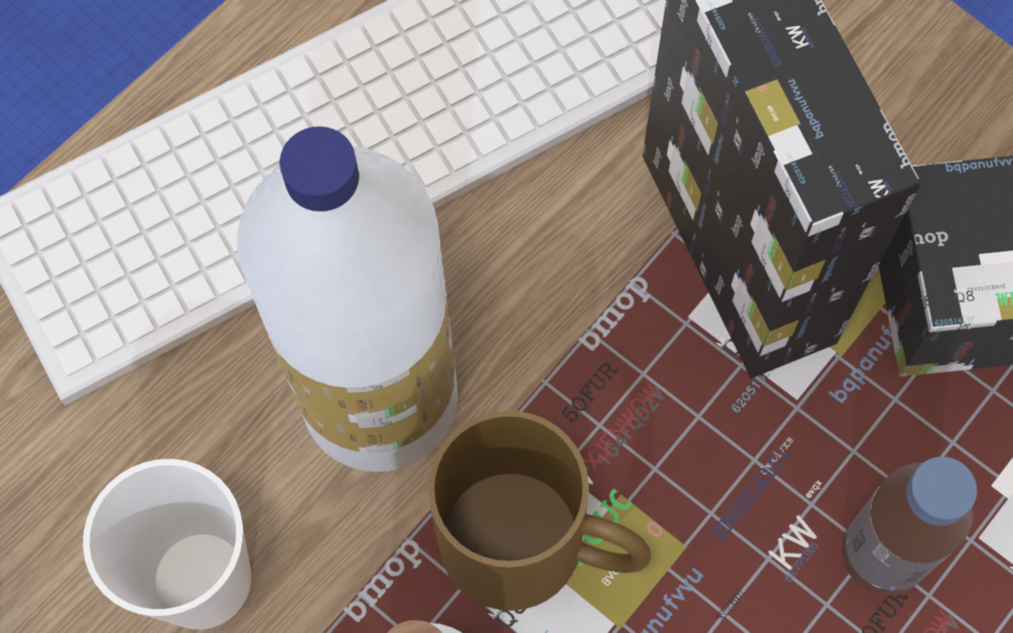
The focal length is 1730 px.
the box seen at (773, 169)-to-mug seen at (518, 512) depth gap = 0.157 metres
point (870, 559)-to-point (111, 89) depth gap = 1.002 metres
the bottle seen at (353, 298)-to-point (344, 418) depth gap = 0.135 metres
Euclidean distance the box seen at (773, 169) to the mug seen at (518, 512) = 0.261 metres
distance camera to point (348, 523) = 0.948 metres
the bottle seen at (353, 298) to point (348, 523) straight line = 0.252 metres
